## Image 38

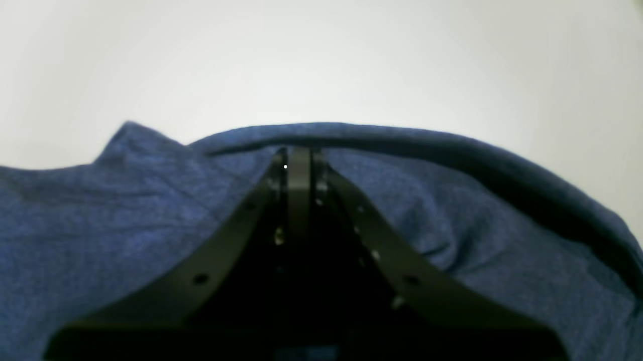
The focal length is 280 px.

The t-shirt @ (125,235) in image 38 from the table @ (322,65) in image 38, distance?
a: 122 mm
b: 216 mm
a
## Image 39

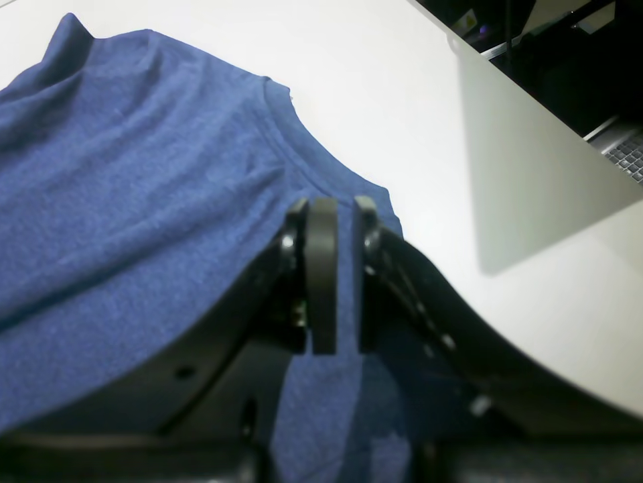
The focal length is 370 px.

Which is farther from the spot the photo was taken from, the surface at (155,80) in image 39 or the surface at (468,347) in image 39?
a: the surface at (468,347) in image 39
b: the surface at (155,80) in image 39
b
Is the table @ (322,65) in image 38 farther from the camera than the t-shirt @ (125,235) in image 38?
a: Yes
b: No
a
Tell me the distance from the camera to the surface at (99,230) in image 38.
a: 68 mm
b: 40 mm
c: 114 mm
c
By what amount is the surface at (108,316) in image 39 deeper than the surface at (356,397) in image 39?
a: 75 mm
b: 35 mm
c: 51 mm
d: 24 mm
b
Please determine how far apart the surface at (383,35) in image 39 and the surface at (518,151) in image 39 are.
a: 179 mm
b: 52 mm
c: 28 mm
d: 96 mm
a
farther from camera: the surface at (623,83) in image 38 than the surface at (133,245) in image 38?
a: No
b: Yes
b
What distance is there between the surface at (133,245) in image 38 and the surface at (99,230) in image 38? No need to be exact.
16 mm
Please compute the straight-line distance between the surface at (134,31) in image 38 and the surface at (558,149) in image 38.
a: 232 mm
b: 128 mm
a
